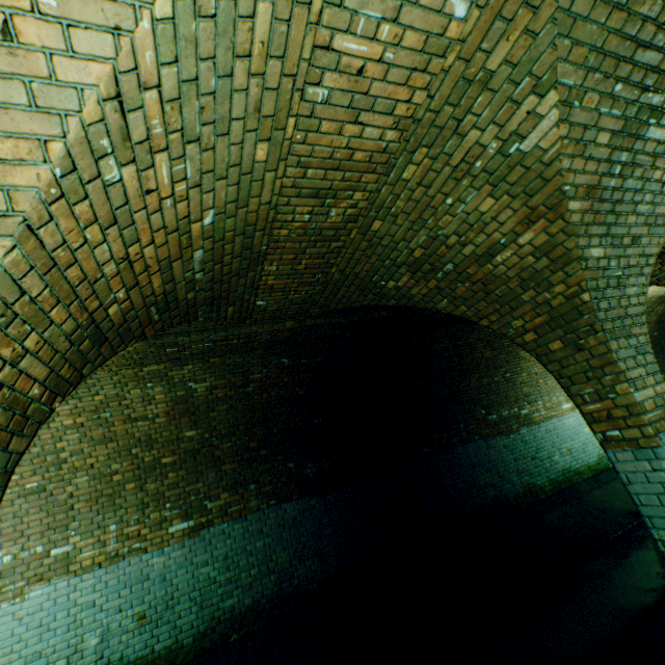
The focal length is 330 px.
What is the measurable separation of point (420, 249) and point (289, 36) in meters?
2.20

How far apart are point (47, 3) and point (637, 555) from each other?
925cm

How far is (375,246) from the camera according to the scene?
3.49 m

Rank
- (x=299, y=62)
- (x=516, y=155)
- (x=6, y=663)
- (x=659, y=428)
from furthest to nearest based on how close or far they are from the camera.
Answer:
1. (x=6, y=663)
2. (x=659, y=428)
3. (x=516, y=155)
4. (x=299, y=62)

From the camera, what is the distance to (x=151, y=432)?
554 centimetres

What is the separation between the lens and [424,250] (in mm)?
3436

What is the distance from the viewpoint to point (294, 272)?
3680 millimetres

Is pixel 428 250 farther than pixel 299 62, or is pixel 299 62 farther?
pixel 428 250

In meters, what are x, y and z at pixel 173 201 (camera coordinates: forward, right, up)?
(2.03, -0.98, 0.80)

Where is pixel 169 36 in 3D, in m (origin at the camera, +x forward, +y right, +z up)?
(1.35, -0.66, 1.20)

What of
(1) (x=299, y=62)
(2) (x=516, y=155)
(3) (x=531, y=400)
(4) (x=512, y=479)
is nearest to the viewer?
(1) (x=299, y=62)

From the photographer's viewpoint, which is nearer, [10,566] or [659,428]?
[659,428]

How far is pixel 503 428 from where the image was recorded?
27.7 feet

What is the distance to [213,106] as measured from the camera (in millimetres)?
1721

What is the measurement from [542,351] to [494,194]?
1.72 meters

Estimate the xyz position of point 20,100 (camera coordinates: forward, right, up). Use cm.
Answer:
(122, -115, 85)

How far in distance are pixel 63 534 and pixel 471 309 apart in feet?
21.9

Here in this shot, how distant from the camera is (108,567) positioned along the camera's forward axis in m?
5.08

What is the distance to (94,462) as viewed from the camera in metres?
5.27

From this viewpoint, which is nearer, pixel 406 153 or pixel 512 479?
pixel 406 153

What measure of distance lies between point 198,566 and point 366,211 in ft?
19.8

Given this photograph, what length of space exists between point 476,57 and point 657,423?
3.18m

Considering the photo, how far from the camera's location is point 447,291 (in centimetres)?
378
